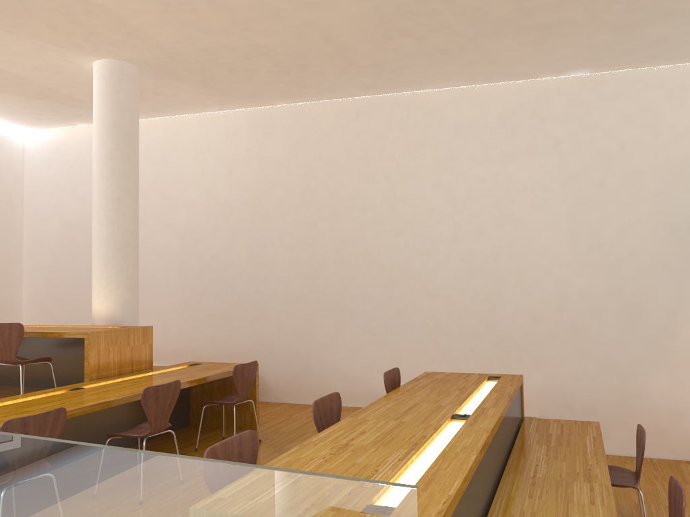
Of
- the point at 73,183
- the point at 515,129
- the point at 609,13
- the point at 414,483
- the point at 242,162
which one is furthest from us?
the point at 73,183

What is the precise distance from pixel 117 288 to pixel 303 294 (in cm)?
204

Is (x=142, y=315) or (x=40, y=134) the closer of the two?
(x=142, y=315)

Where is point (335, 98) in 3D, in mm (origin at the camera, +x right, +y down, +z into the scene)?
(-103, -1807, 6746)

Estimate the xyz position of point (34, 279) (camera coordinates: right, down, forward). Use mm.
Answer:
(-4312, 285, 8285)

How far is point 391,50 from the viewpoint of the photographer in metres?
5.44

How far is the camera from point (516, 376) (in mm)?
4485

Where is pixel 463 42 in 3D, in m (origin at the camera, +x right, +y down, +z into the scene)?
(1.04, -1.90, 5.23)

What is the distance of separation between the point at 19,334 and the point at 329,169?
3549 millimetres

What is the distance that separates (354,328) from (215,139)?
291 centimetres

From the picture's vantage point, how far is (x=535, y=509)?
263cm

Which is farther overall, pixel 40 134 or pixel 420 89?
pixel 40 134

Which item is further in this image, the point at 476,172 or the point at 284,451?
the point at 476,172

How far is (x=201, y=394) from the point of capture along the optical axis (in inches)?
226

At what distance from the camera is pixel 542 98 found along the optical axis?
5.97 meters

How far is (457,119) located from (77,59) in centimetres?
382

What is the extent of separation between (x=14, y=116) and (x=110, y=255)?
3393 mm

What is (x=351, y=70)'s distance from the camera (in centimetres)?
593

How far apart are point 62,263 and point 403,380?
4.95m

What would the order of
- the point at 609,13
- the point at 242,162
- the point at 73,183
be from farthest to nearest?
the point at 73,183, the point at 242,162, the point at 609,13

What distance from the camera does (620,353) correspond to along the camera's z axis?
18.4 ft

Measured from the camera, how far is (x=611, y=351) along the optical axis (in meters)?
5.64

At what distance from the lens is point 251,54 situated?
5631 mm
